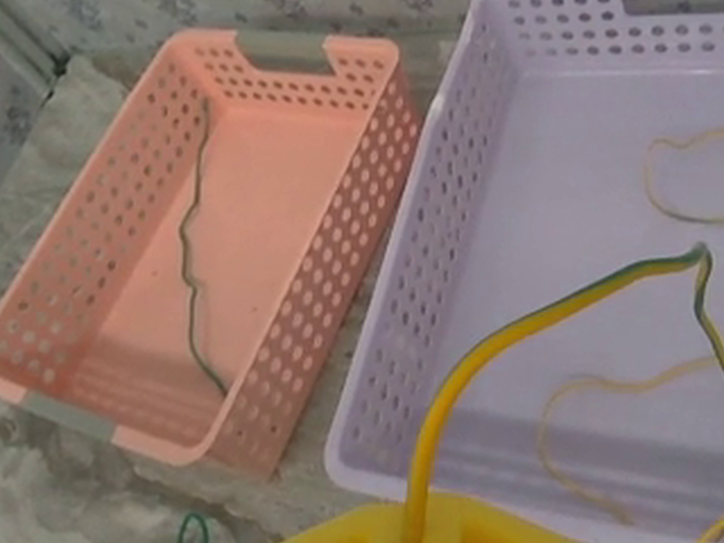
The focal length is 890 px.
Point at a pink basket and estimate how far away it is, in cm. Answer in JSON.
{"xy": [311, 111], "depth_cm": 68.0}
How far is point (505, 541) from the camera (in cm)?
8.0
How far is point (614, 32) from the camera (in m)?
0.576
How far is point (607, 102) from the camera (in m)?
0.591
